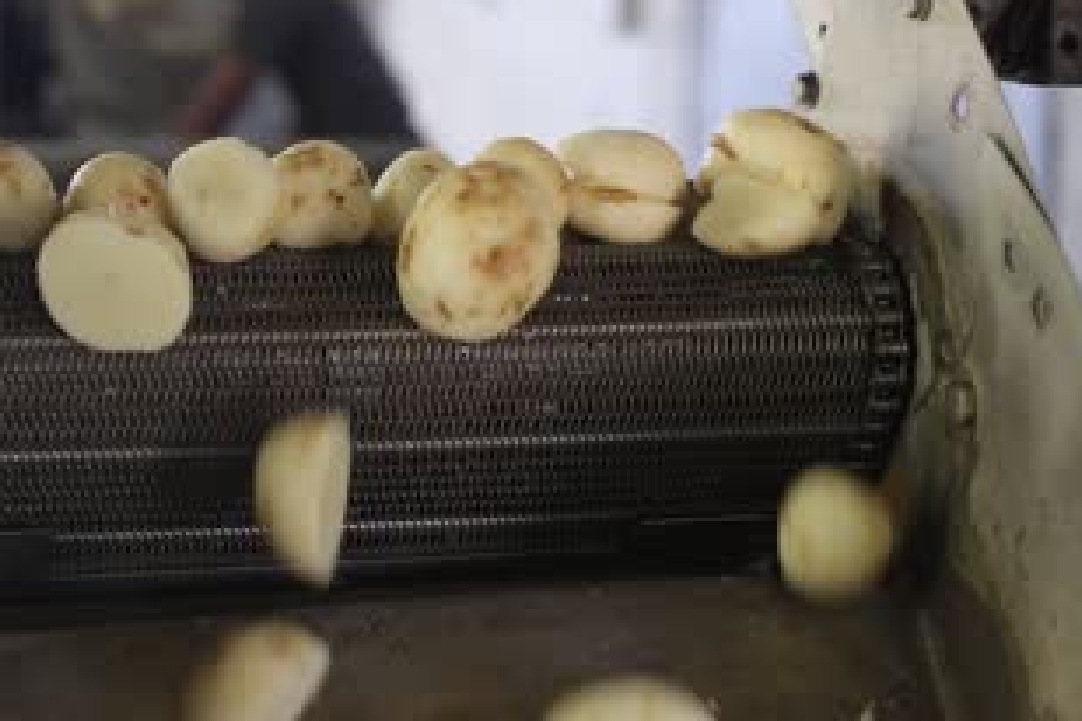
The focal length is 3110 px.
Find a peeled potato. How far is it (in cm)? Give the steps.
Location: (477, 253)
Opposite edges: (442, 334), (509, 166)
Apparent span = √((509 - 442)² + (334 - 166)²) = 181 px
Real span ≈ 8.5 cm
Distance = focal length × real span / apparent span = 3110 × 8.5 / 181 = 146.0 cm
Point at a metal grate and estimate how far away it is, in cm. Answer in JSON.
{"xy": [432, 421], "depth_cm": 151.5}
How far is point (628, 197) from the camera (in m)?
1.566
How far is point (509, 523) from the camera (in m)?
1.547
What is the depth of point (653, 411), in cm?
152.8
